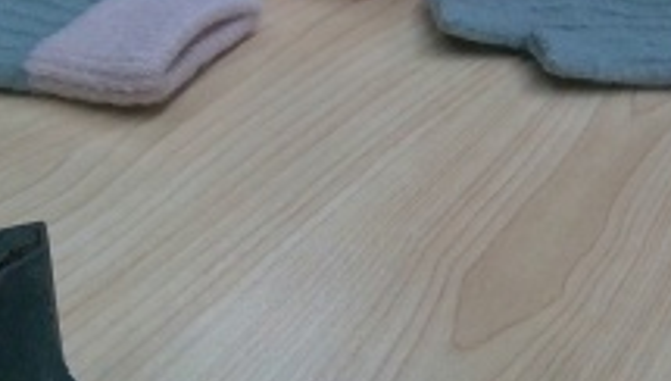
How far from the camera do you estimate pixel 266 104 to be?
23.6 cm

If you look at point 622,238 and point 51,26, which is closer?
point 622,238

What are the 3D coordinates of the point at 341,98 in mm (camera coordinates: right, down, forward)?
(2, -32, 240)

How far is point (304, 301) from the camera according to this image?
0.543 feet

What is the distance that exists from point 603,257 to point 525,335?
3.8 cm

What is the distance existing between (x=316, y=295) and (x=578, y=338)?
0.064 m

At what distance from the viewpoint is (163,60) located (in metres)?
0.225

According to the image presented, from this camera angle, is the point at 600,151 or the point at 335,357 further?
the point at 600,151

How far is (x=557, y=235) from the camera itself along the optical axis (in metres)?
0.188

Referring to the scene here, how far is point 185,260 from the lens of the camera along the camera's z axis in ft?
0.574

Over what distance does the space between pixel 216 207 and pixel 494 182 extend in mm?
83

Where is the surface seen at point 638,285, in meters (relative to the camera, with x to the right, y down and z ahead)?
(0.078, 0.025, 0.174)

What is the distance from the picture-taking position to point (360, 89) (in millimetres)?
245

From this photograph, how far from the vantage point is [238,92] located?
0.241 m

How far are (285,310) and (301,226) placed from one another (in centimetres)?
3.1

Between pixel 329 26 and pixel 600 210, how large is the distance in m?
0.138

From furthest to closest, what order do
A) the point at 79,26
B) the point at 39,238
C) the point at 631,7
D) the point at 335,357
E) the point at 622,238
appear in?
the point at 631,7 → the point at 79,26 → the point at 622,238 → the point at 335,357 → the point at 39,238

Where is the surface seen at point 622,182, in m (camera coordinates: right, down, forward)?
(0.087, -0.002, 0.208)

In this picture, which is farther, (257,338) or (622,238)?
(622,238)

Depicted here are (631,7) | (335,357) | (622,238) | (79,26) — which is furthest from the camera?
(631,7)

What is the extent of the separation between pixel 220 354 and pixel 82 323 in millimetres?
34

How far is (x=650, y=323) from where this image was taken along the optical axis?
165 mm

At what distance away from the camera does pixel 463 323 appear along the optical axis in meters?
0.162
